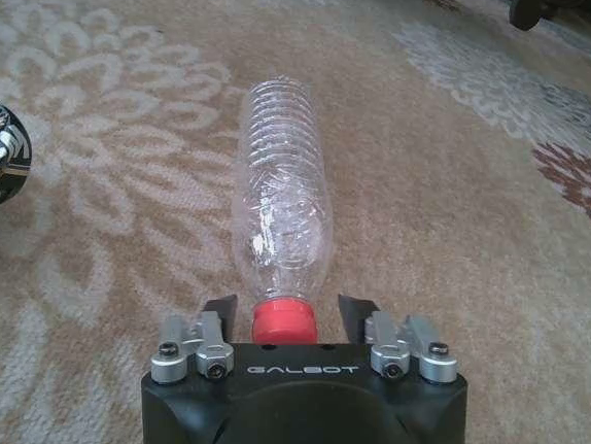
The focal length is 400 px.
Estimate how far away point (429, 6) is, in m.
0.985
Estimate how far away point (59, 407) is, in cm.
17.2
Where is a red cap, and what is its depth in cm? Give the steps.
Position in the image: (283, 322)
Endpoints: (252, 320), (315, 320)
Size in the image = 315 − 252 = 63 px
Physical size ≈ 3.0 cm
Distance from the camera = focal length × physical size / size in the image = 400 × 3.0 / 63 = 19.0 cm
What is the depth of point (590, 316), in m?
0.342
